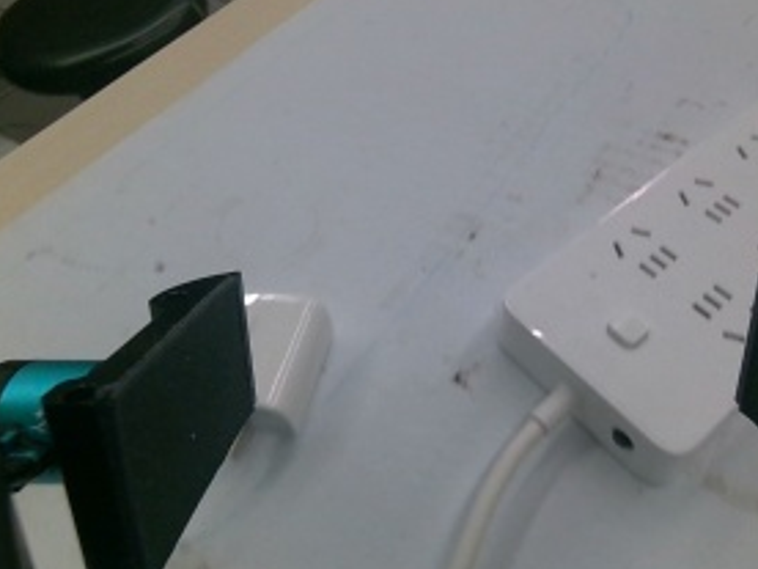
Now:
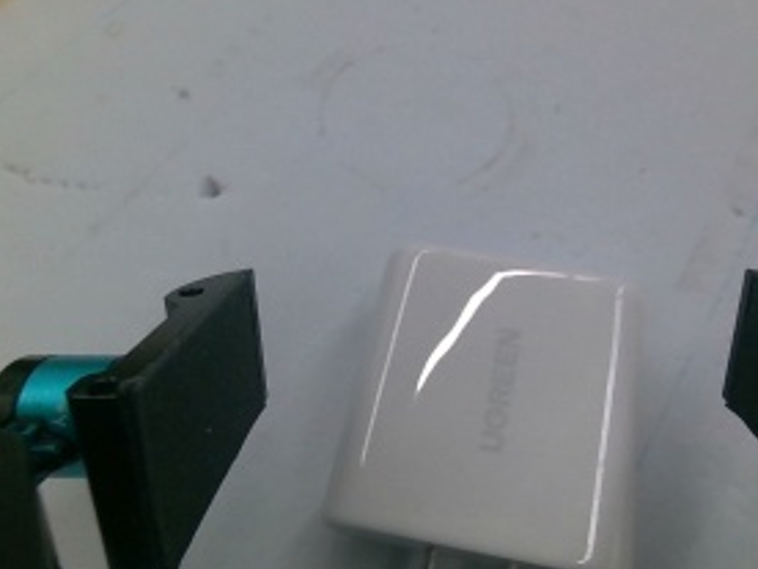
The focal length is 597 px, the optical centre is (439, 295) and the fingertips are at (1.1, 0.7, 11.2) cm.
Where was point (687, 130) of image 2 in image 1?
[409, 229]
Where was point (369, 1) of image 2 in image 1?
[254, 168]
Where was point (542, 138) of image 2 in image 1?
[330, 236]
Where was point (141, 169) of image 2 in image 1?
[126, 259]
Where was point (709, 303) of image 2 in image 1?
[394, 316]
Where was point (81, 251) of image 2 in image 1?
[93, 299]
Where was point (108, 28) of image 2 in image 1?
[118, 188]
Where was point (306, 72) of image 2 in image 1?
[214, 208]
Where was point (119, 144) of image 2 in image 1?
[117, 248]
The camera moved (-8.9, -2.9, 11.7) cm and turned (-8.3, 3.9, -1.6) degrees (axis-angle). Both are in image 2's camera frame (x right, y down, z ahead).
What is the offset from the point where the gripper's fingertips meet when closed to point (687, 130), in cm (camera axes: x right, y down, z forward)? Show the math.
Match in image 1: (409, 229)
Lens distortion: small
With the camera's turn undone = (409, 229) rotated by (8.3, -3.9, 1.6) degrees = (370, 137)
Shift in x = 370 - 687 = -317 px
Pixels from centre = 370 - 439 = -69 px
Depth = (focal length × move right - pixels from centre × move ahead) / shift = (597 × (-8.9) - (-69) × 11.7) / (-317) = (-5313.3 - (-807.3)) / (-317) = -4506 / (-317) = 14.2 cm
Right of the camera = (x - centre x) × depth / focal length = (687 - 439) × 14.2 / 597 = 5.9 cm
Down from the camera = (y - centre y) × depth / focal length = (130 - 295) × 14.2 / 597 = -3.9 cm
Offset = (right, down, depth) - fingertips = (5.9, -3.9, 14.2) - (1.1, 0.7, 11.2) = (4.8, -4.6, 3.0) cm
Between the fingers? no
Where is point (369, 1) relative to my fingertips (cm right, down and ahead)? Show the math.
Match in image 1: (254, 168)
Lens distortion: small
With the camera's turn undone = (254, 168) rotated by (8.3, -3.9, 1.6) degrees = (204, 63)
Shift in x = 204 - 369 = -165 px
Pixels from centre = 204 - 439 = -235 px
Depth = (focal length × move right - pixels from centre × move ahead) / shift = (597 × (-8.9) - (-235) × 11.7) / (-165) = (-5313.3 - (-2749.5)) / (-165) = -2563.8 / (-165) = 15.5 cm
Right of the camera = (x - centre x) × depth / focal length = (369 - 439) × 15.5 / 597 = -1.8 cm
Down from the camera = (y - centre y) × depth / focal length = (1 - 295) × 15.5 / 597 = -7.6 cm
Offset = (right, down, depth) - fingertips = (-1.8, -7.6, 15.5) - (1.1, 0.7, 11.2) = (-2.9, -8.3, 4.3) cm
Between the fingers? no
